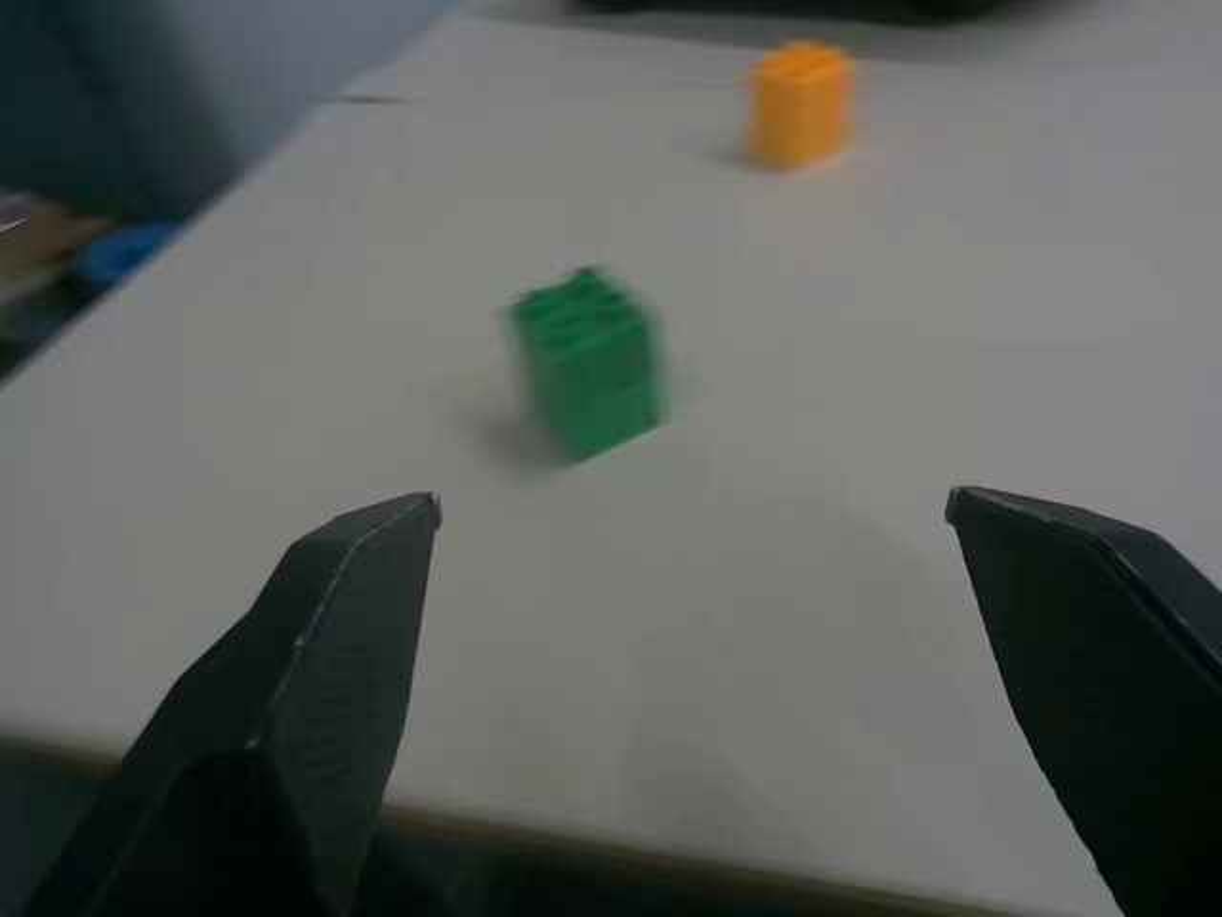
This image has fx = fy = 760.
Query: Distance, the green cube near (589, 362) to the orange-yellow cube near (800, 106)?
Result: Around 0.195 metres, point to point.
Query: Which is farther away in this picture, the green cube near (589, 362) or the orange-yellow cube near (800, 106)?
Result: My answer is the orange-yellow cube.
